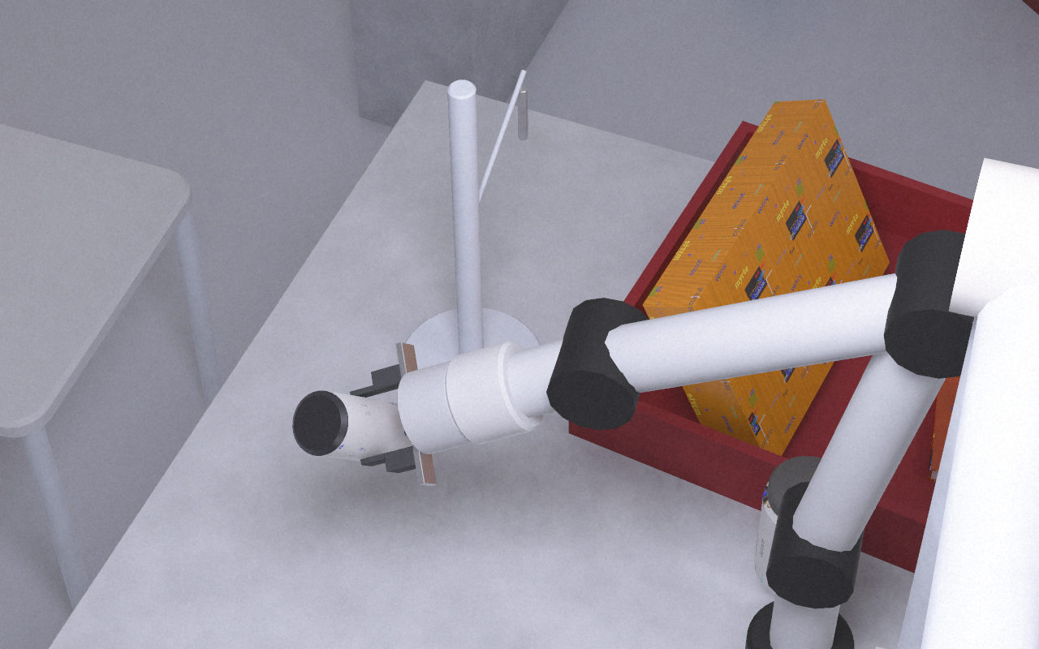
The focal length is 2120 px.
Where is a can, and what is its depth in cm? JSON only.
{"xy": [347, 426], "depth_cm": 170.4}
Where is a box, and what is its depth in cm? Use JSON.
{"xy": [769, 249], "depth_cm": 195.8}
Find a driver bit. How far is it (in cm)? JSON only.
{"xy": [523, 114], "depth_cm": 201.4}
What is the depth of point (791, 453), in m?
2.02
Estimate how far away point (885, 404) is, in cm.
154.6
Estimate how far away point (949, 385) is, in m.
2.05
